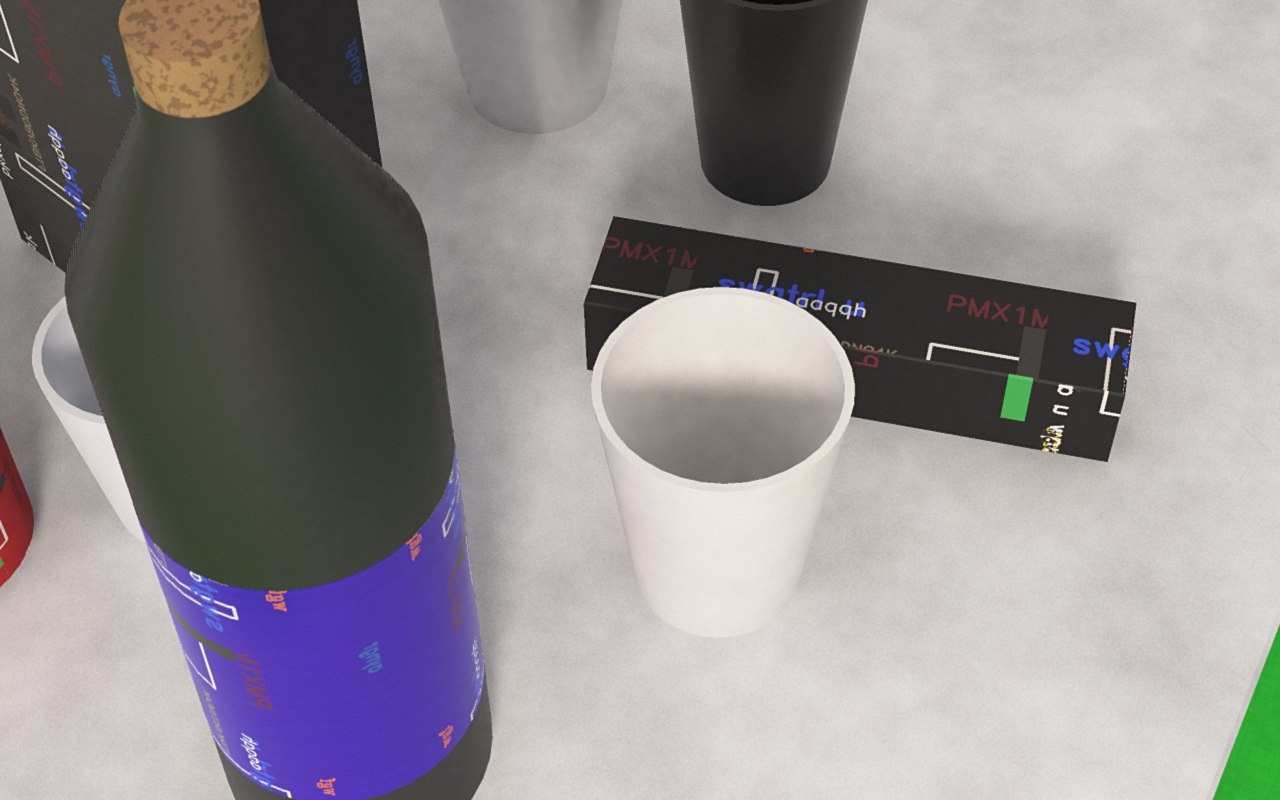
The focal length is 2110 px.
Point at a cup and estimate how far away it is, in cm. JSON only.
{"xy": [721, 424], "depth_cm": 72.0}
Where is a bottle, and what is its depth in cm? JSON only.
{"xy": [283, 422], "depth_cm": 49.2}
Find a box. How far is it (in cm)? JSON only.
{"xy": [904, 333], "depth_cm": 74.9}
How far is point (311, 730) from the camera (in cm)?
60.0
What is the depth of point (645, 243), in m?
0.777
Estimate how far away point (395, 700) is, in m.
0.601
